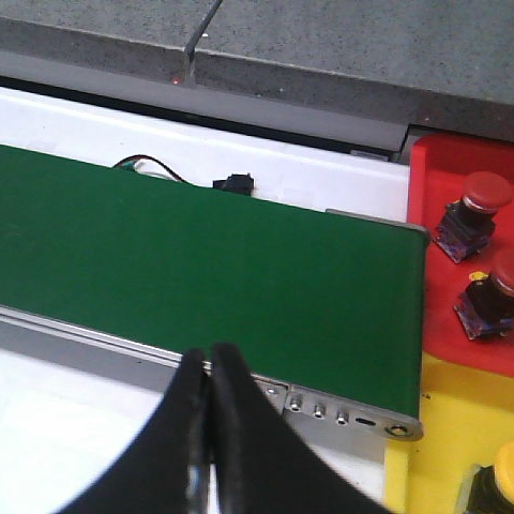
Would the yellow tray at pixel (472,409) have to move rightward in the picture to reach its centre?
No
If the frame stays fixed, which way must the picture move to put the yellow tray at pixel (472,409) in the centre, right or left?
Left
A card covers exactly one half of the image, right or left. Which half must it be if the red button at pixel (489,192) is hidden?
Right
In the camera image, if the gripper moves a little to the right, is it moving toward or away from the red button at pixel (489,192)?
Toward
